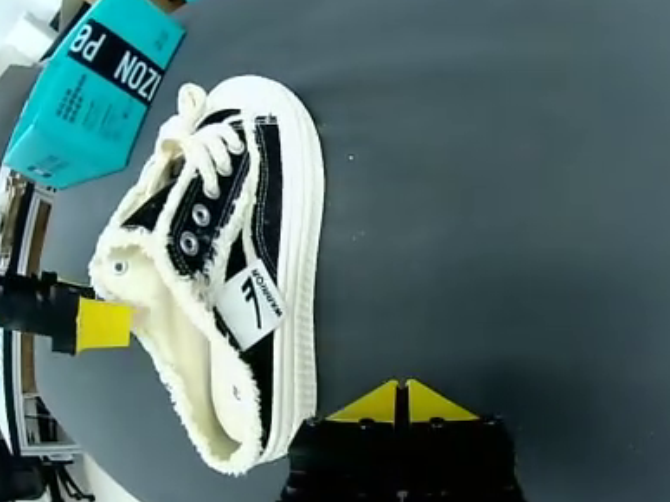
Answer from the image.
3D dist the point at <418, 293> to the point at <612, 482>: 15.1cm
the point at <383, 9> z-depth: 25.9cm
lens-to-point at <418, 293> distance: 19.1cm
the point at <565, 198> camera range: 16.2cm
the point at <612, 482> distance to camera: 11.5cm
depth order the point at <108, 116> vs the point at <390, 82> - farther: the point at <108, 116>
the point at <96, 352> z-depth: 35.1cm
estimated 3D distance, the point at <96, 352> to the point at <108, 116>: 27.5cm
